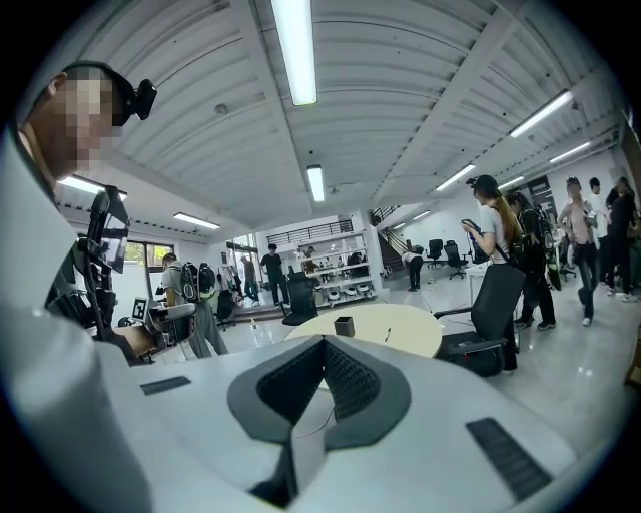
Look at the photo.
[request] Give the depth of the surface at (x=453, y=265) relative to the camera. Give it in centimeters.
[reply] 383.5cm
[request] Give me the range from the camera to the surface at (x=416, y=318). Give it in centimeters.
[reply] 86.8cm
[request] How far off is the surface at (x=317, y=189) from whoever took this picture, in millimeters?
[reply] 2519mm
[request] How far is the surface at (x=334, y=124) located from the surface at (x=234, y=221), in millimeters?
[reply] 3121mm
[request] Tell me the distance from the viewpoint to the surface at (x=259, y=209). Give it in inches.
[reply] 139.9in
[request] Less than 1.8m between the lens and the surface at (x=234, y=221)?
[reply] no
